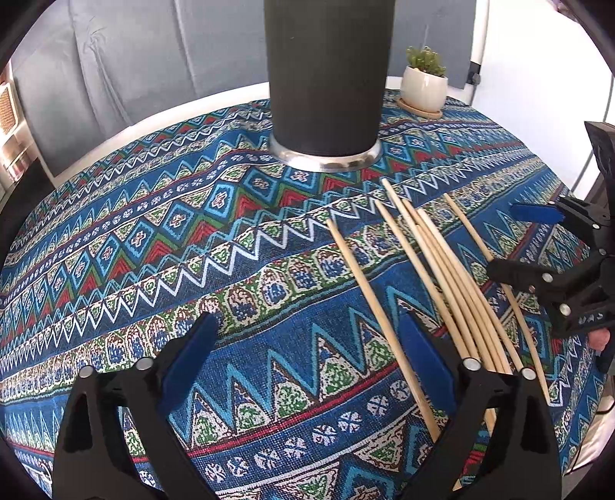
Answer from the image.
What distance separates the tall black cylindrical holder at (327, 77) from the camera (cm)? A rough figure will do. 14 centimeters
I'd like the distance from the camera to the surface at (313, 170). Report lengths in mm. 196 millimeters
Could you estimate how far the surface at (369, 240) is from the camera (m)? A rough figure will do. 0.15 meters
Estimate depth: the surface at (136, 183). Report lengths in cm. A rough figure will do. 20 centimeters
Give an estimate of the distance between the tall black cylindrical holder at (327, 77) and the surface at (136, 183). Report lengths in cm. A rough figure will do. 22 centimeters
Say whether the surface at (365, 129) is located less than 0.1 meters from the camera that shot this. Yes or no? no
